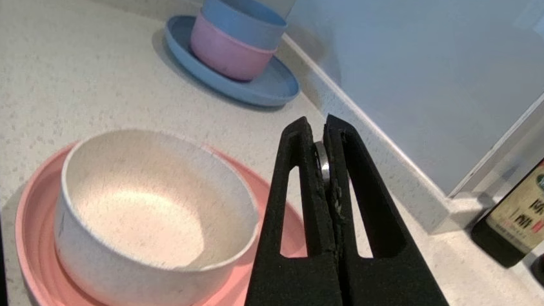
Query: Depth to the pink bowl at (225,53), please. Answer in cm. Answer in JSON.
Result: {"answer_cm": 49.7}
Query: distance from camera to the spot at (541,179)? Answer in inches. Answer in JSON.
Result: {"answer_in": 18.1}
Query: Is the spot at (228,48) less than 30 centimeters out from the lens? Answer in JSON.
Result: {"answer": false}
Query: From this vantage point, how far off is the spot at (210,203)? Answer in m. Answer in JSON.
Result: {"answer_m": 0.301}
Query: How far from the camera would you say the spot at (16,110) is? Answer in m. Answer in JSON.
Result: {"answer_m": 0.327}
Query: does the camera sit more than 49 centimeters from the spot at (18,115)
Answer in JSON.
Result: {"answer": false}
